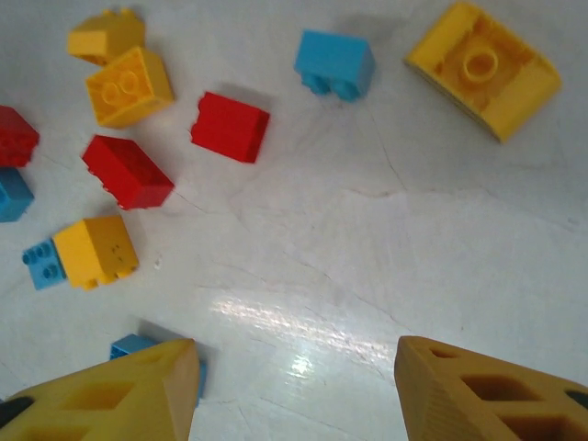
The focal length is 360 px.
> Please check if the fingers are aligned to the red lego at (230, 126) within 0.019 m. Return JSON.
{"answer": false}
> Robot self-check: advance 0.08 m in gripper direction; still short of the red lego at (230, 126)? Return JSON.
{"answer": true}
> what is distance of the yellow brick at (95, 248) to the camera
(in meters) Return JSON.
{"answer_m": 0.229}
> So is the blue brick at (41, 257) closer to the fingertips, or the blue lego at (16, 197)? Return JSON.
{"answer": "blue brick"}
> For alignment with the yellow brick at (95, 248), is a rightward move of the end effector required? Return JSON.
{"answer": false}
